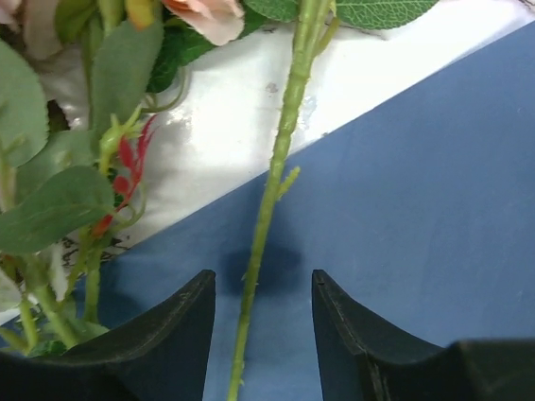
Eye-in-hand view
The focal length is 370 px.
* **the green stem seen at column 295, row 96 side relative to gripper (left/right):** right
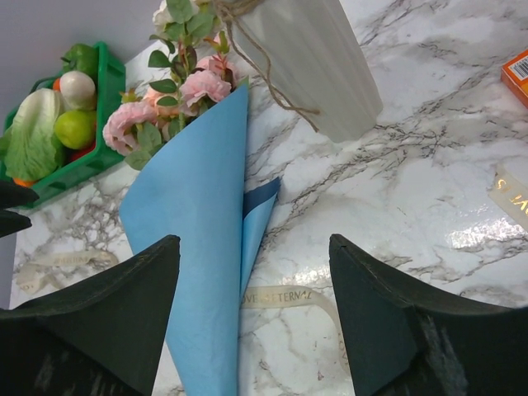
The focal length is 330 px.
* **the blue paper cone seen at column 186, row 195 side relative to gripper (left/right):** left
